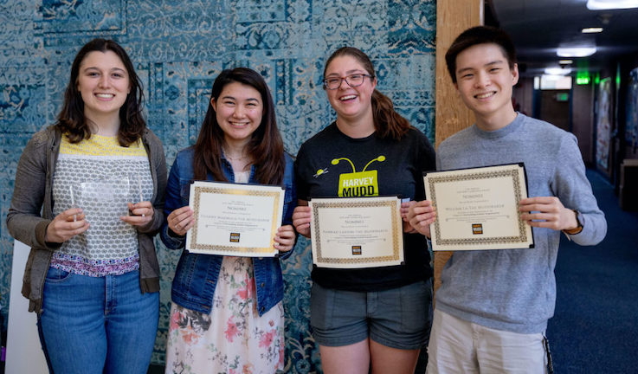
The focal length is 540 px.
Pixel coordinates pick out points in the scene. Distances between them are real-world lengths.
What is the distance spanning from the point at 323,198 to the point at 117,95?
815 mm

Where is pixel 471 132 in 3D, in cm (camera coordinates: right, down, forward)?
(50, -18, 175)

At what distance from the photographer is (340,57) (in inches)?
75.7

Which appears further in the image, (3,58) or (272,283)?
(3,58)

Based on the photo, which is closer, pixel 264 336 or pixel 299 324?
pixel 264 336

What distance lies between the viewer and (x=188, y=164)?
6.47 ft

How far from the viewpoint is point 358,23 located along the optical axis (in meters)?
2.81

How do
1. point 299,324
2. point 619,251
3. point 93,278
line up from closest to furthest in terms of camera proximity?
point 93,278 → point 299,324 → point 619,251

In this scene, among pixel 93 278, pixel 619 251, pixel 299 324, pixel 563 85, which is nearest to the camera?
pixel 93 278

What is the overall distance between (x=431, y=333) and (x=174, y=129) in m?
1.95

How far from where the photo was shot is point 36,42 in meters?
3.19

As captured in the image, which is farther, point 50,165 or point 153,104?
point 153,104

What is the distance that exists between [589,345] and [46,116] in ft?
13.1

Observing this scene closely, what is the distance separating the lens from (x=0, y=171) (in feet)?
10.8

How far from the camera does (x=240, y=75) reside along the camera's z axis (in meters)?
1.93

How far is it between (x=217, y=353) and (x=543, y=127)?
4.37 feet

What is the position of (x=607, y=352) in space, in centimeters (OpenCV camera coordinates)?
(203, 117, 379)

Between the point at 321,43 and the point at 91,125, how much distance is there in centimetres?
136

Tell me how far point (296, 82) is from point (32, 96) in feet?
5.31

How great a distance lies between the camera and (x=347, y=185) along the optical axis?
1.92 metres

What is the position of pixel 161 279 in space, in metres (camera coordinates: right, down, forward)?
(-0.92, 0.54, 3.16)

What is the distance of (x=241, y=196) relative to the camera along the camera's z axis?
189 centimetres

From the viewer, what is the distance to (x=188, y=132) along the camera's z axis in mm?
3082
